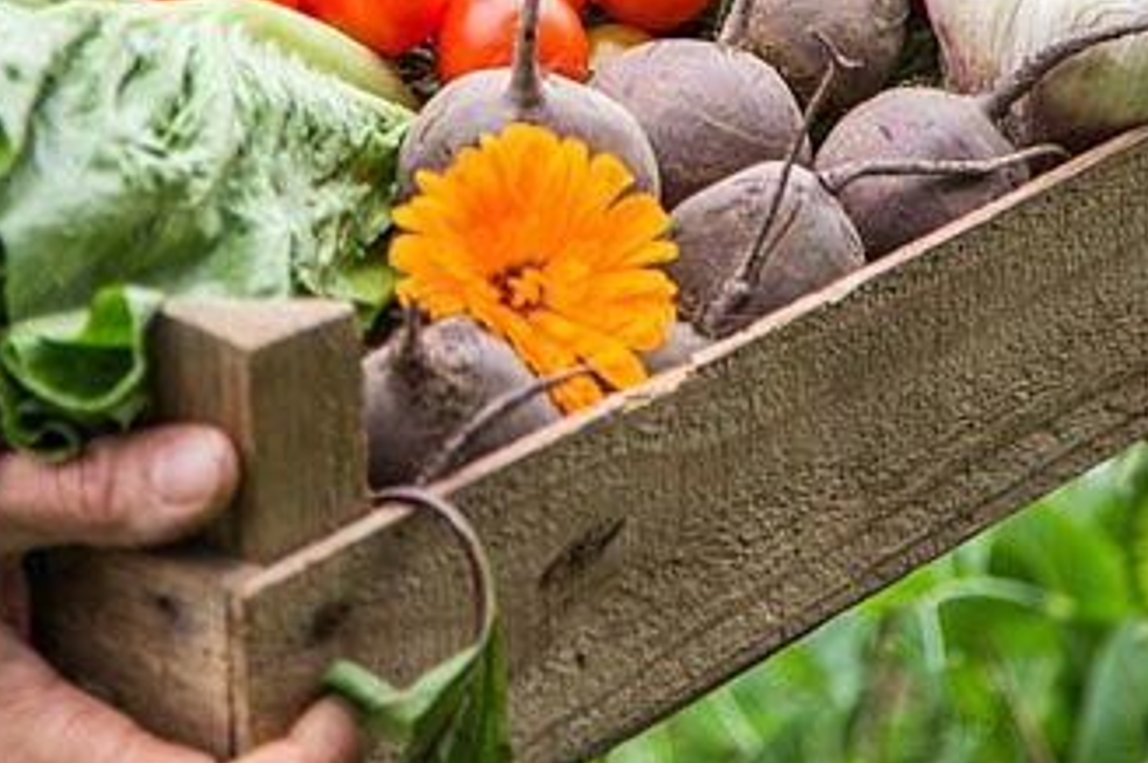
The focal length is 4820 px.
How far from the beetroot located at (523,103) is the wooden crate located at (827,383)? Measure in cm.
11.6
What's the distance to the point at (211,141) from the camera position? Measure in cm.
113.6
Where along the depth axis is the beetroot located at (523,103), counting from the camera? Measure in cm.
117.1
what depth is the wooden crate located at (827,383) at
Measure in cm.
121.8
Give me the depth of the point at (785,281). Measure in cm.
120.4
